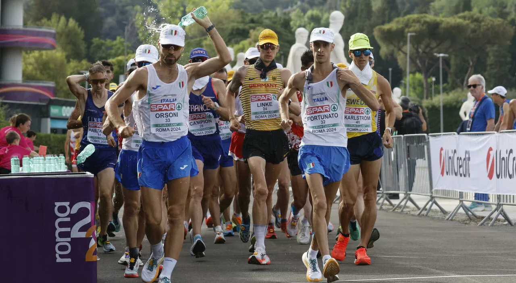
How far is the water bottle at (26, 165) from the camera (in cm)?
1128.9
